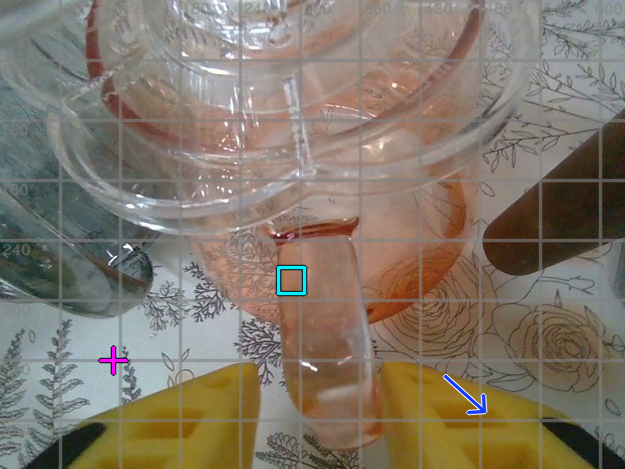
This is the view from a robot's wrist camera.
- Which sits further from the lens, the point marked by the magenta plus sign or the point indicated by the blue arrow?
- the point marked by the magenta plus sign
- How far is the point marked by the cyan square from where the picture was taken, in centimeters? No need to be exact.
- 7 cm
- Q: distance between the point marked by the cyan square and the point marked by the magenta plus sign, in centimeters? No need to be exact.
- 11 cm
